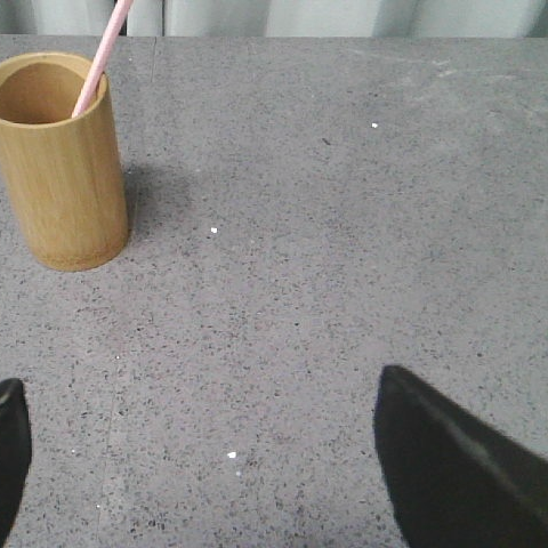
(1) Which lateral direction should the end effector move to line up with the pale pink chopstick at (101, 58)?
Solution: Left
(2) To back off from the yellow-brown bamboo holder at (56, 160), should the gripper slide right or left?
Solution: Right
(3) Picture the gripper moving 0.12 metres forward the way it points: would its fingertips end up short of the pale pink chopstick at (101, 58)? Yes or no?
Solution: Yes
(4) Approaching the yellow-brown bamboo holder at (56, 160): gripper down or up in the image?
Solution: Up
